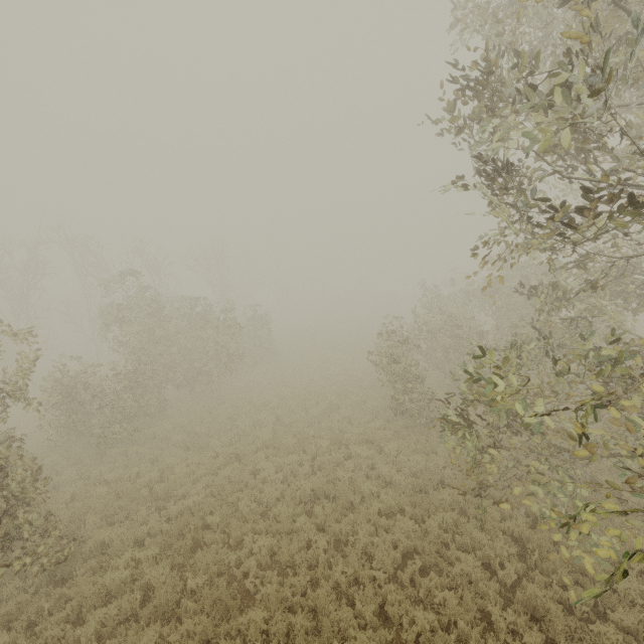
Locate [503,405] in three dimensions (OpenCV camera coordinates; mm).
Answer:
(2228, 1018, 3949)

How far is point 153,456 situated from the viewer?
13781mm

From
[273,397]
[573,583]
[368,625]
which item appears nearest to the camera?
[368,625]

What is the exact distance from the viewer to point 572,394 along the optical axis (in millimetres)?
4355

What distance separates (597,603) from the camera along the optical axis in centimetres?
693

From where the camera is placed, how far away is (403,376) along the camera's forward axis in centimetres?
1458

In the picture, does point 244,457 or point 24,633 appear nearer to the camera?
point 24,633

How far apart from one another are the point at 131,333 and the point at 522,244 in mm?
17220

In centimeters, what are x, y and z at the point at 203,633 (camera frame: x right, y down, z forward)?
(-250, 658, 680)

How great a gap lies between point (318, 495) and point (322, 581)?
304 centimetres

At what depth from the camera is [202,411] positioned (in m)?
17.7

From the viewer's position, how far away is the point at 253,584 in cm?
775

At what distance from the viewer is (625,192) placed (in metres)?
4.11

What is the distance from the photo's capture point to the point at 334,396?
57.2 ft

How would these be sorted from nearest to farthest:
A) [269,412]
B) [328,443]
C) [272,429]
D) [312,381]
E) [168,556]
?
[168,556], [328,443], [272,429], [269,412], [312,381]

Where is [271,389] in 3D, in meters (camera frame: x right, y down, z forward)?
(-3.14, 4.19, 19.88)

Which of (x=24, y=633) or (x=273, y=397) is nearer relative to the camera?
(x=24, y=633)

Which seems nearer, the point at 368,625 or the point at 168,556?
the point at 368,625

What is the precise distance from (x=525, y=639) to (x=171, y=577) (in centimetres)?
798

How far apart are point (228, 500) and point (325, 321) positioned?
32202 mm
